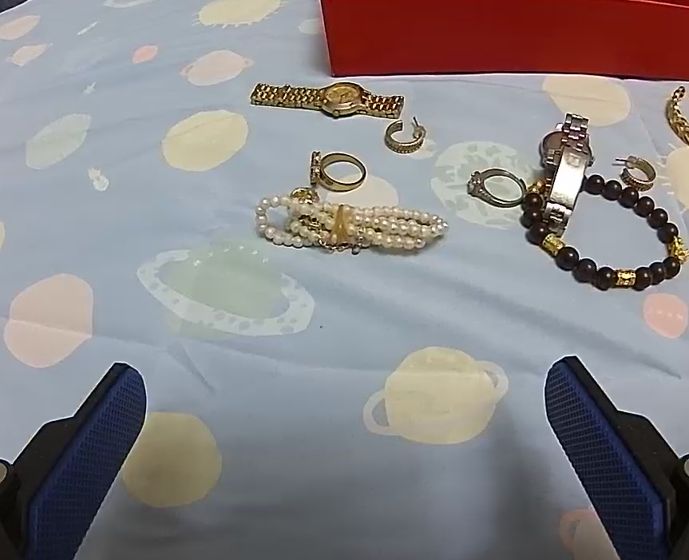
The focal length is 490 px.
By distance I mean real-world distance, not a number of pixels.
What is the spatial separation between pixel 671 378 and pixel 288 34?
275 millimetres

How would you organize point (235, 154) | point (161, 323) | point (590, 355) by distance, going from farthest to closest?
point (235, 154) → point (161, 323) → point (590, 355)

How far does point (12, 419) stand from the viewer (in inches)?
6.07

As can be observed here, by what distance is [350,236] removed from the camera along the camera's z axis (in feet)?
0.593

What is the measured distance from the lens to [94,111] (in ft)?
0.845

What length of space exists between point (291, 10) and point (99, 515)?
309 mm

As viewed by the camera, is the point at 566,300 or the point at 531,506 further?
the point at 566,300

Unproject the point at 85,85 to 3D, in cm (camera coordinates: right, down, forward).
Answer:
(-17.3, -12.5, 27.8)

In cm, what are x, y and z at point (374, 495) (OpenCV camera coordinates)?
(0.9, 6.3, 13.5)

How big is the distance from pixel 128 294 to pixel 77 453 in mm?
113

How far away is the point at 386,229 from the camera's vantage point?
177 mm

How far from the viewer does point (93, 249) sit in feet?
0.645

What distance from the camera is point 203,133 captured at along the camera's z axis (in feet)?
0.761

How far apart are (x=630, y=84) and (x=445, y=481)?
23.2 centimetres

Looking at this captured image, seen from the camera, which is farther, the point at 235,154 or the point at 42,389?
the point at 235,154

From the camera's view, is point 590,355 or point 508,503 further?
point 590,355

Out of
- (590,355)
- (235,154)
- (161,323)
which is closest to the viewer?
(590,355)

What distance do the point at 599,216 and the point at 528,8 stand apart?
4.30 inches

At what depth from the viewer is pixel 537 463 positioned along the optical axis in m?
0.134

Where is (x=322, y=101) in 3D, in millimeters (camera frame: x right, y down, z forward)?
(-11, -86, 229)

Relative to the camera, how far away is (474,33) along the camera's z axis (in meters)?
0.219

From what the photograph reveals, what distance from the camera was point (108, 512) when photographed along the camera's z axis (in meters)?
0.135

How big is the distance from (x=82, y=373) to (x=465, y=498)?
13.8 cm
